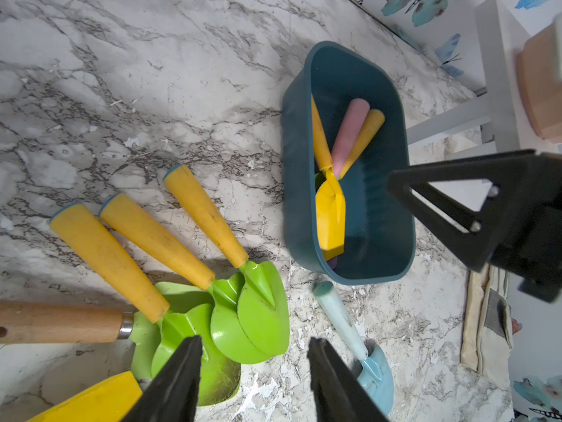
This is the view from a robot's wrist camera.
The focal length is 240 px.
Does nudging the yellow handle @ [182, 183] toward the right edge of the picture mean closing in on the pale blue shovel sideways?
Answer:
Yes
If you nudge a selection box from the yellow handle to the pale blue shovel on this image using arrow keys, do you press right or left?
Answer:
Right
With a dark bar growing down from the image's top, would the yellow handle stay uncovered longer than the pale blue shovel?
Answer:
No
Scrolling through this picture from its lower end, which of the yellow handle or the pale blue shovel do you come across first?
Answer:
The pale blue shovel
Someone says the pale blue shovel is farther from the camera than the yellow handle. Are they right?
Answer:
Yes
